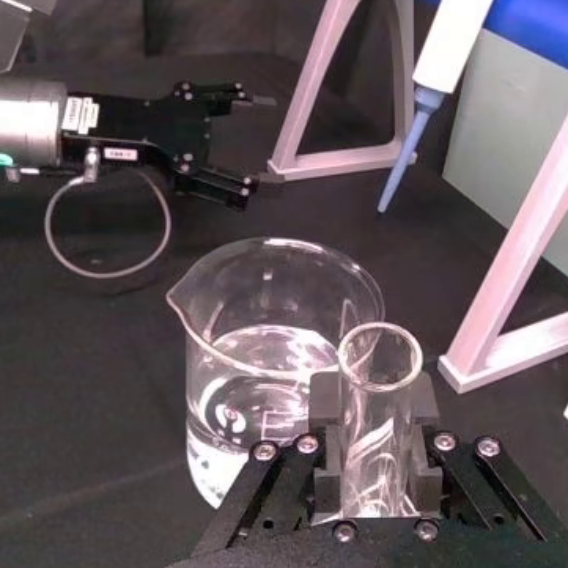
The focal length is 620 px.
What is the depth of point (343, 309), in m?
0.32
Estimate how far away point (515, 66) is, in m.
0.90
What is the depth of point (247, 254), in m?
0.32
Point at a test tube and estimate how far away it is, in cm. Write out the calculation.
Pixel: (375, 419)
Endpoints: (343, 420), (411, 420)
Size in pixels = 411 - 343 = 68 px
Actual size: about 1.5 cm
Depth = focal length * actual size / size in pixels = 620 * 1.5 / 68 = 13.7 cm
